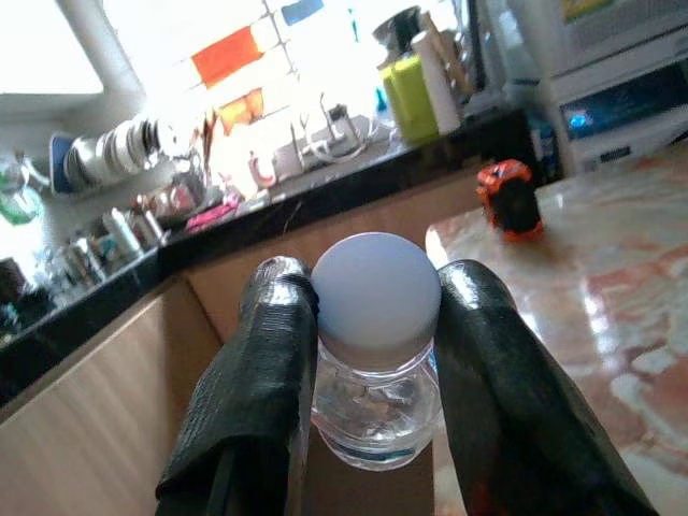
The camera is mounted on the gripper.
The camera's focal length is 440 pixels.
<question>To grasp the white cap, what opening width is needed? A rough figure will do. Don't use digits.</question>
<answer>Twenty-five millimetres.</answer>
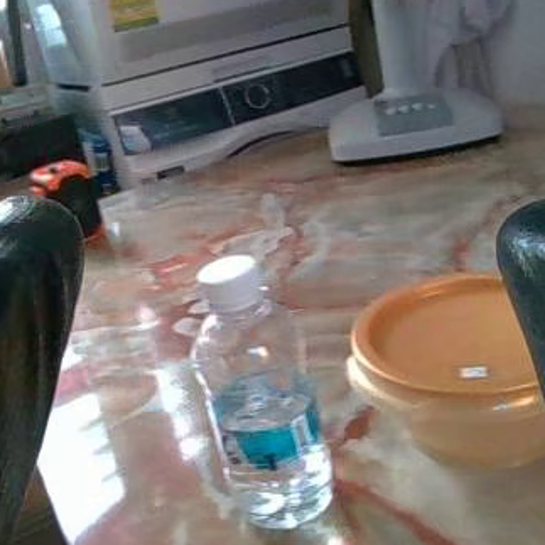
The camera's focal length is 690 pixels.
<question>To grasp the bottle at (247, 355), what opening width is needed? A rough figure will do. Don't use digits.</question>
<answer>Fifty-two millimetres.</answer>
